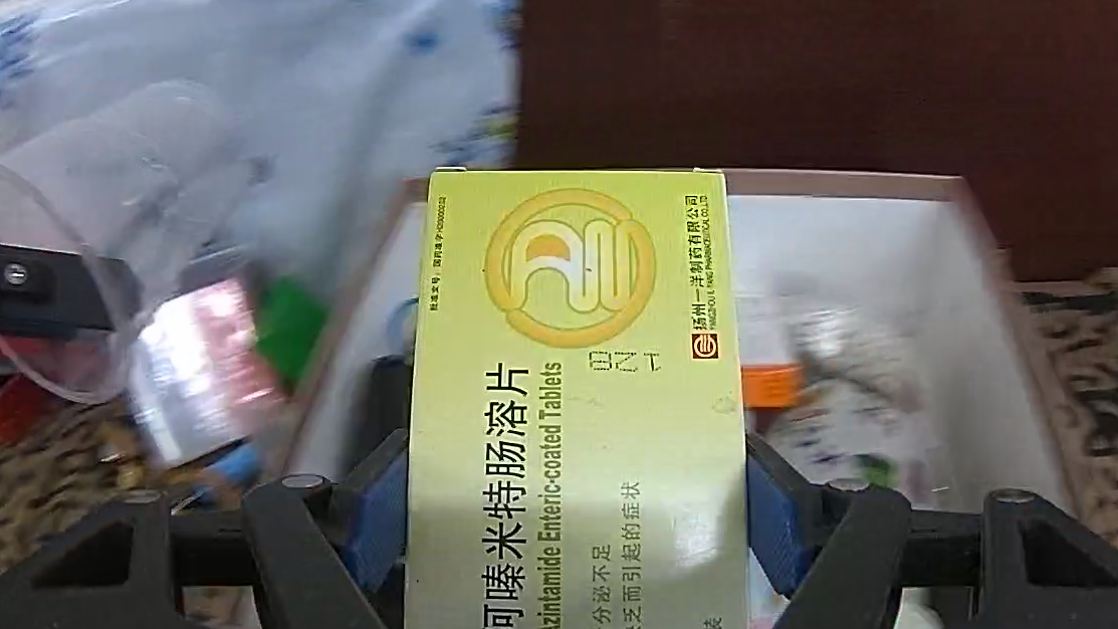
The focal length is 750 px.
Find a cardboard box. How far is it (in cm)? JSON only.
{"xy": [577, 496], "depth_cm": 12.4}
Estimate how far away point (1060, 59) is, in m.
0.373
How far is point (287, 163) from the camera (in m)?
0.423
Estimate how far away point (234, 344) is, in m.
0.403
